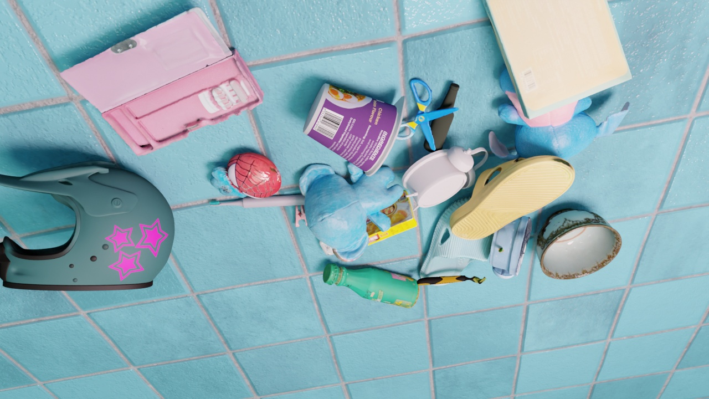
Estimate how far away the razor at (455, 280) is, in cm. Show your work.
Edges: (416, 281), (485, 279)
True size parallel to the image plane ≈ 14.4 cm
Size in pixels = √((485 − 416)² + (281 − 279)²) = 69 px
Focal length ≈ 510 px
Depth = focal length × true size / size in pixels = 510 × 14.4 / 69 = 106.4 cm
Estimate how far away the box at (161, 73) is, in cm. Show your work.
Edges: (102, 117), (239, 54)
True size parallel to the image plane ≈ 22.1 cm
Size in pixels = √((239 − 102)² + (117 − 54)²) = 151 px
Depth = focal length × true size / size in pixels = 510 × 22.1 / 151 = 74.6 cm
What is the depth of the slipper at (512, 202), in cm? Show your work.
Edges: (450, 230), (572, 166)
True size parallel to the image plane ≈ 23.8 cm
Size in pixels = √((572 − 450)² + (230 − 166)²) = 138 px
Depth = focal length × true size / size in pixels = 510 × 23.8 / 138 = 88.0 cm
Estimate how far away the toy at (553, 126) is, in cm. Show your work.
Edges: (499, 78), (627, 113)
True size parallel to the image plane ≈ 21.1 cm
Size in pixels = √((627 − 499)² + (113 − 78)²) = 133 px
Depth = focal length × true size / size in pixels = 510 × 21.1 / 133 = 80.9 cm
